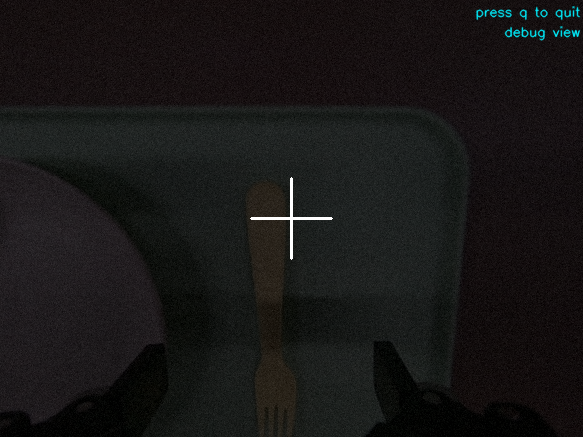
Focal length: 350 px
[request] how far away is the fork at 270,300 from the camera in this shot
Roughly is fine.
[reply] 20 cm
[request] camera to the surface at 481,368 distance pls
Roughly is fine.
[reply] 21 cm
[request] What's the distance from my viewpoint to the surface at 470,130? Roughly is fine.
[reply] 19 cm
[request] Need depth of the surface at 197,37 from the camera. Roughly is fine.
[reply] 19 cm
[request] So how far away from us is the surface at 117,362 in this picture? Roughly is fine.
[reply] 21 cm
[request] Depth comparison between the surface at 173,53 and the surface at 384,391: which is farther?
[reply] the surface at 173,53
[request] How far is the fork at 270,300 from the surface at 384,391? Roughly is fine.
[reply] 9 cm
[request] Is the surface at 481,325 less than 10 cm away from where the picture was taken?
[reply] nope
